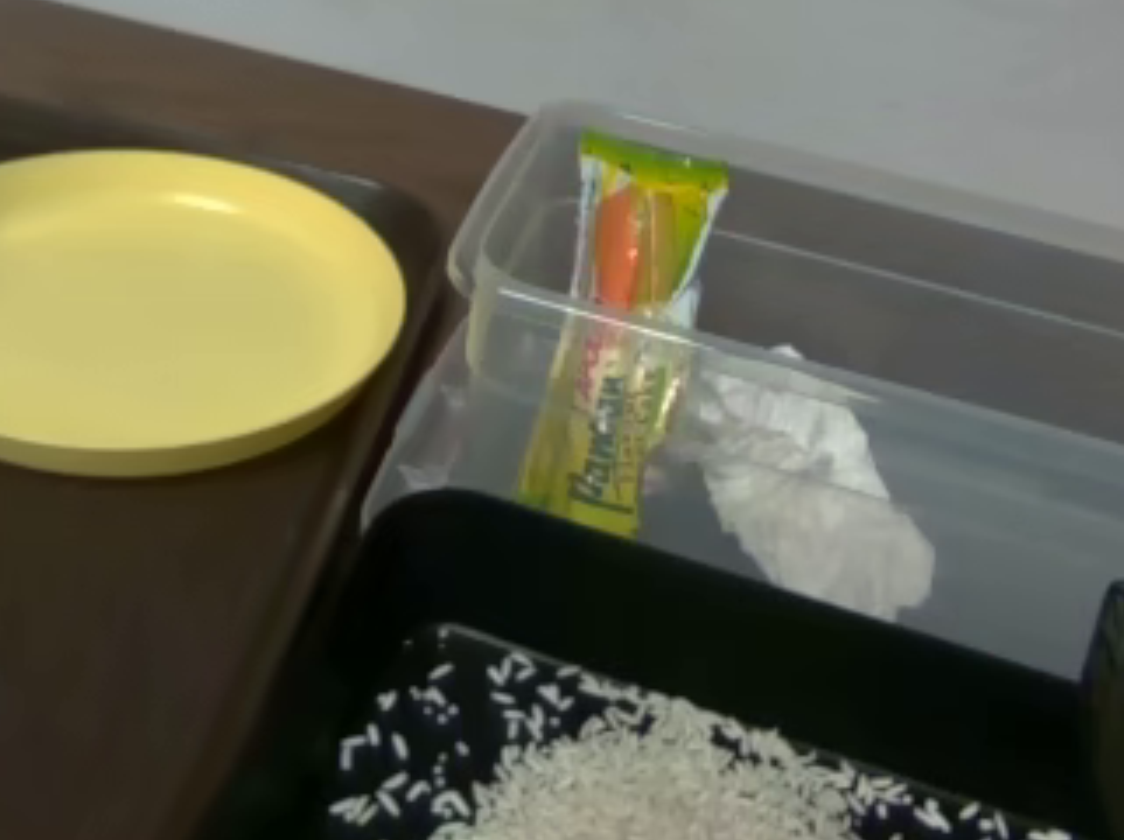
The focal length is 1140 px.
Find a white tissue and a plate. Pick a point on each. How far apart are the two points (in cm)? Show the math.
White tissue: at (835, 540), depth ≈ 32.7 cm
Plate: at (127, 309), depth ≈ 40.3 cm
Gap in the image plane ≈ 23.8 cm
Depth gap = 40.3 − 32.7 = 7.6 cm
Straight-line distance = √(gap in the image plane² + depth gap²) = √(23.8² + 7.6²) = 25.0 cm
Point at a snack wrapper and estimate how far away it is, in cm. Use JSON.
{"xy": [656, 190], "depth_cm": 35.0}
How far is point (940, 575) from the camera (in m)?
0.330
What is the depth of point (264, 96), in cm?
58.2
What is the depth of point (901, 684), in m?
0.277
